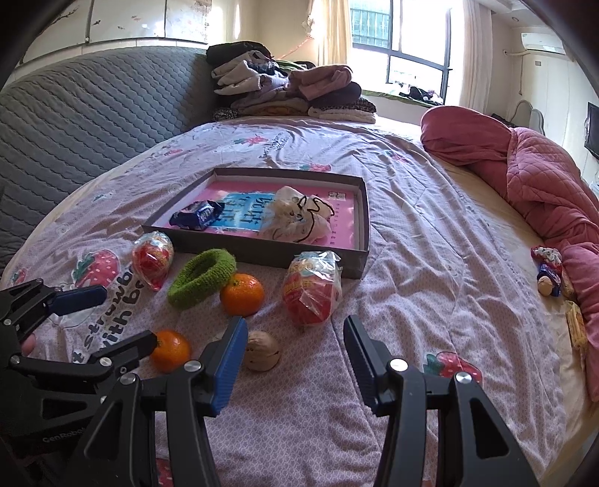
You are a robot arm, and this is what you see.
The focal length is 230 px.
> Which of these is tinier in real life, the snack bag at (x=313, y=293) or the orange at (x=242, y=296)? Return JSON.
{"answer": "orange"}
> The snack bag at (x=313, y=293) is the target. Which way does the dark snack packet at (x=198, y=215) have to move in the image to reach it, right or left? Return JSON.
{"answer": "right"}
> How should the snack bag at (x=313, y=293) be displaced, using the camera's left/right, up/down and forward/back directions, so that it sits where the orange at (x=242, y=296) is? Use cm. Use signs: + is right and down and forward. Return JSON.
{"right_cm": -6.0, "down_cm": 0.6, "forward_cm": 2.1}
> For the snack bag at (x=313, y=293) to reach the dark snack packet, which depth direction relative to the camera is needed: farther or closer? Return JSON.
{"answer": "farther"}
